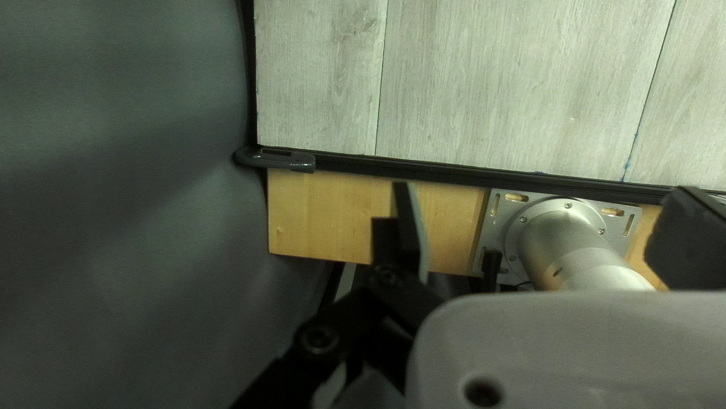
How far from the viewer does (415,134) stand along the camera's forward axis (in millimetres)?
528

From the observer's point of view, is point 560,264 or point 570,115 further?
point 570,115

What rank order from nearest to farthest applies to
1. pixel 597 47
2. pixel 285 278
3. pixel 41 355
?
pixel 41 355
pixel 597 47
pixel 285 278

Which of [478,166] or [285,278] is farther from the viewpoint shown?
[285,278]

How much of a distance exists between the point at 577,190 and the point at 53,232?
53.1 cm

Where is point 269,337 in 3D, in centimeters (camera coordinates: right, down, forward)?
(-13.0, 18.6, 59.3)

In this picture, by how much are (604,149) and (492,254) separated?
186 mm

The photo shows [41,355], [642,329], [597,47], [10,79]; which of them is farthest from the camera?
[597,47]

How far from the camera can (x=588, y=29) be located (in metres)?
0.47

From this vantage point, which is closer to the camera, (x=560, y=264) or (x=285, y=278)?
(x=560, y=264)

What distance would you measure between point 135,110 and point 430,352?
13.67 inches

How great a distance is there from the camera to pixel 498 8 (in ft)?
1.54

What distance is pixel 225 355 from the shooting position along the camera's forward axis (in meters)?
0.48

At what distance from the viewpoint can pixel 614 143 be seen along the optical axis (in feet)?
1.66

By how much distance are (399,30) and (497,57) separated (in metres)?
0.12

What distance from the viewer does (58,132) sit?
0.895ft

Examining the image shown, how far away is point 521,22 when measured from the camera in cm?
47.1

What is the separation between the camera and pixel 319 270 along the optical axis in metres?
0.77

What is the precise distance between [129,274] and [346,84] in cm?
31.7

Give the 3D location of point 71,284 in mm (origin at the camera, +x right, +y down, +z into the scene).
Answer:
(-197, 54, 285)

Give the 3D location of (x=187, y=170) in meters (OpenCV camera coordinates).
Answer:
(-0.173, -0.033, 0.416)

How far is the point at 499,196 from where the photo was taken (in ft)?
1.77
